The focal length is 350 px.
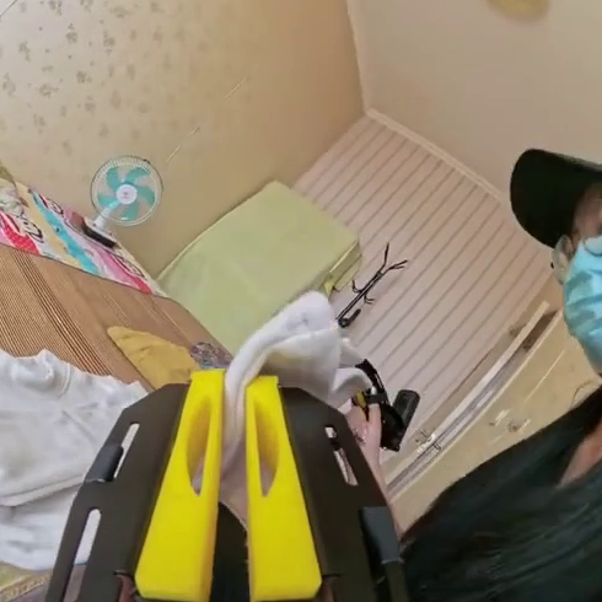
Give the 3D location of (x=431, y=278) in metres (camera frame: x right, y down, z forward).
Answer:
(1.269, -0.252, 3.338)

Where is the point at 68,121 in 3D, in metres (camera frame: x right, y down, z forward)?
(-1.272, -1.143, 1.636)

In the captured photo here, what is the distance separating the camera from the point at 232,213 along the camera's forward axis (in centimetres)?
331.0

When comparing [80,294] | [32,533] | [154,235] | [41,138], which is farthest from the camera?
[154,235]

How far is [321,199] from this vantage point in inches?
146.45

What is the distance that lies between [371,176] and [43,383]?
372.8 cm

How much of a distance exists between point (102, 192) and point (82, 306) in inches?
46.26

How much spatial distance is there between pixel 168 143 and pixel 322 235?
1511 mm

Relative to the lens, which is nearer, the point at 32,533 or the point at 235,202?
the point at 32,533

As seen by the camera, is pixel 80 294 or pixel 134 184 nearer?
pixel 80 294

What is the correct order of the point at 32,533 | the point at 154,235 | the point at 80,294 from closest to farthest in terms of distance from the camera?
the point at 32,533
the point at 80,294
the point at 154,235

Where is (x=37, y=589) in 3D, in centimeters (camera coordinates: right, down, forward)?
(-34.3, 37.3, 26.0)

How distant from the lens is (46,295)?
90.4 centimetres

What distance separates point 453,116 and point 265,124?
5.907 feet

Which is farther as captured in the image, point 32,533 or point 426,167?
point 426,167

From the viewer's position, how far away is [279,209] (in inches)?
129.97

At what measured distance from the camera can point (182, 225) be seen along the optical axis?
2.953 meters

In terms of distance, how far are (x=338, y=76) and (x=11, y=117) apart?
2955 millimetres

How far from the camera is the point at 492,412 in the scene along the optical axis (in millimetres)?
1950

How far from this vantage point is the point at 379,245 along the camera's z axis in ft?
11.465

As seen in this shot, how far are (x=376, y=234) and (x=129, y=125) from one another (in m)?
2.429

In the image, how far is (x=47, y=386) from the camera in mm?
555

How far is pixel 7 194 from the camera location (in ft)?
3.988
